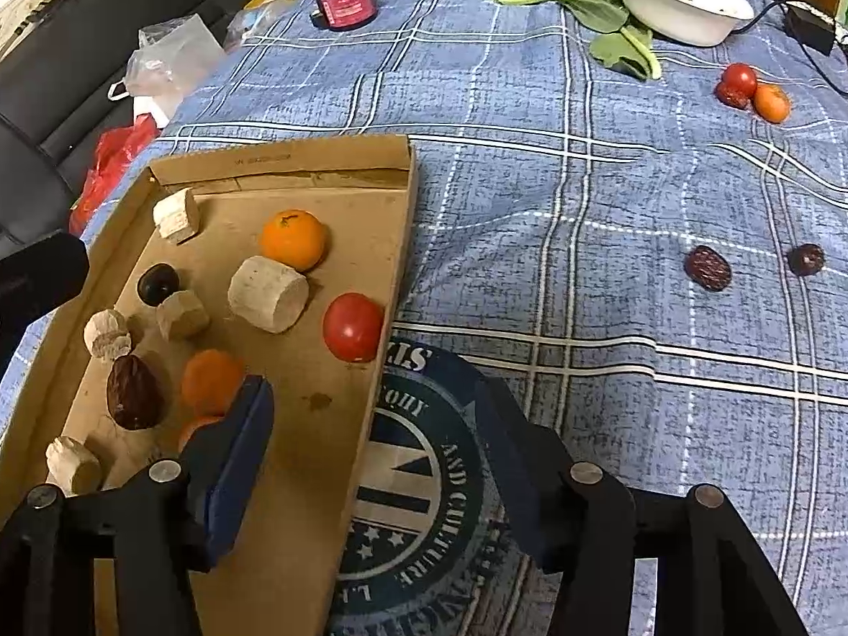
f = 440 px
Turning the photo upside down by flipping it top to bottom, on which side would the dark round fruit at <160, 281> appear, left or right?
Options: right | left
left
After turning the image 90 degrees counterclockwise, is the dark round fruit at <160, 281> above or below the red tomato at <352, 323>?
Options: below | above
below
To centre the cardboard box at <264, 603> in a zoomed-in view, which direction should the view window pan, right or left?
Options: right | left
left
